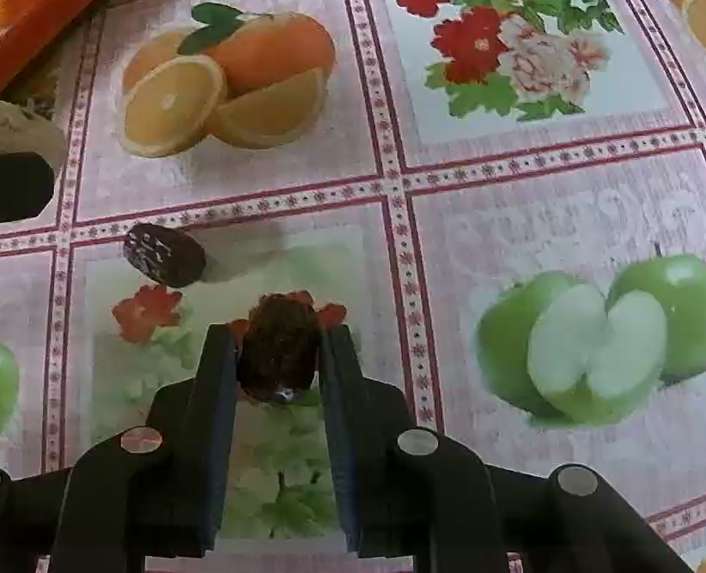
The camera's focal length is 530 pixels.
Q: Please determine whether the point at <655, 244> is closer to the camera than the point at <161, 464>.
A: Nope
Q: Tell me how far into the scene the point at <70, 132> sits, measured from the camera. (Unit: centimetres)
A: 18.7 centimeters
Q: Depth estimate for the point at <331, 40>, please. (Unit: centimetres)
A: 18.4 centimeters
Q: How far away does the point at <358, 300> sit from the point where this was shot, in centimetres?
A: 15.8 centimeters
Q: Determine the distance from the point at <358, 300> to the point at <331, 40>. (Unit: centimetres)
A: 10.0 centimeters
Q: Judging from the image, how far is the point at <655, 244> from the point at <275, 153>, in centimetres?
A: 13.2 centimeters
Q: Report the point-to-point distance between the point at <625, 139> and the point at <70, 132>. (Unit: centimetres)
A: 21.3 centimeters
Q: the depth at the point at <625, 139>, in centimetres?
A: 16.1 centimeters
